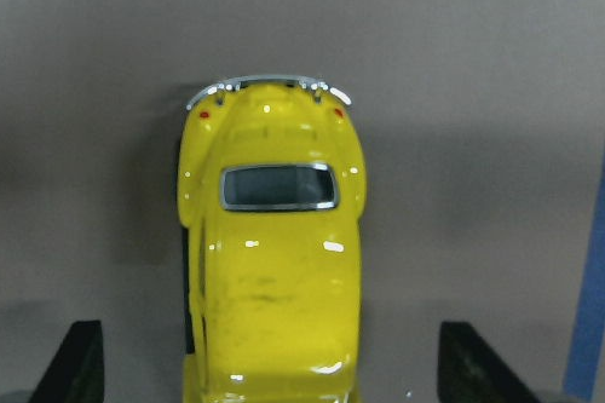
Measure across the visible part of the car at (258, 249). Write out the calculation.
True span ~ 4.1 cm
Opposite edges: (185, 249), (359, 249)
Span in pixels = 359 - 185 = 174 px
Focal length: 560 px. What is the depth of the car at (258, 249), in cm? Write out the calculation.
Depth = focal length * true span / span in pixels = 560 * 4.1 / 174 = 13.2 cm
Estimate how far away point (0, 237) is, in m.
0.158
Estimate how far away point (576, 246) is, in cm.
16.3
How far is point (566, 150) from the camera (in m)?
0.158
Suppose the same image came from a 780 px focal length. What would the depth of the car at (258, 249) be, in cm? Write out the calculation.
Depth = focal length * true span / span in pixels = 780 * 4.1 / 174 = 18.4 cm
